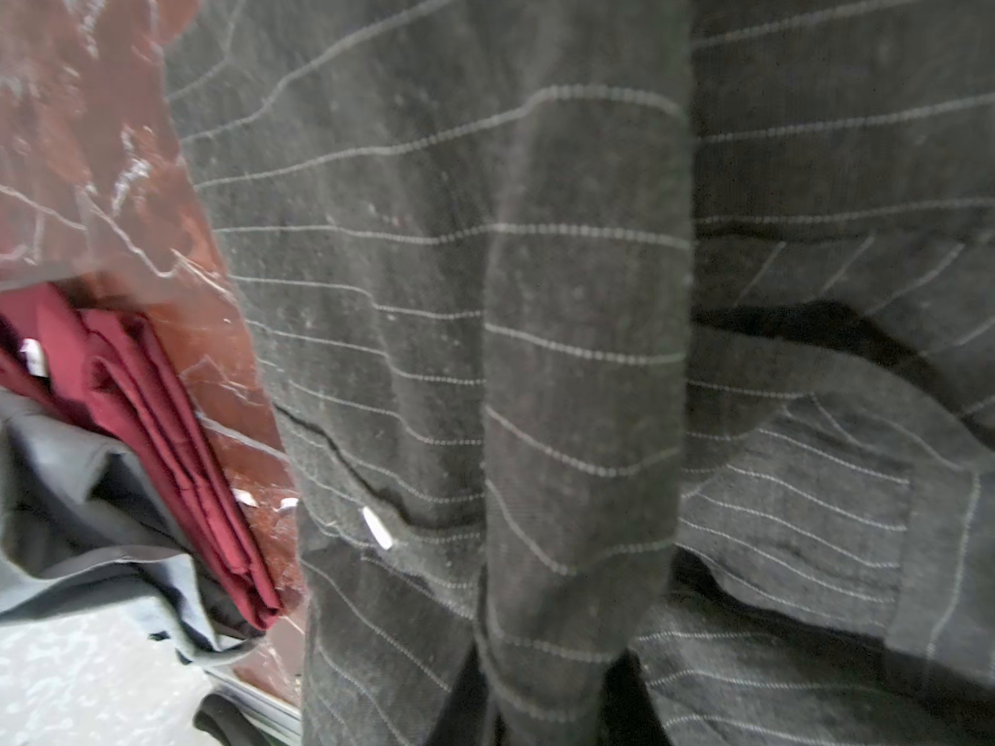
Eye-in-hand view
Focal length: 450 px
Say whether the arm needs to shift left or right to align with the white button at (379,533). Answer: left
how far do I still have to push forward to be even with the white button at (379,533) Answer: 3.9 cm
distance gripper fingertips→the dark charcoal pinstriped shirt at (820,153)? Answer: 9.6 cm
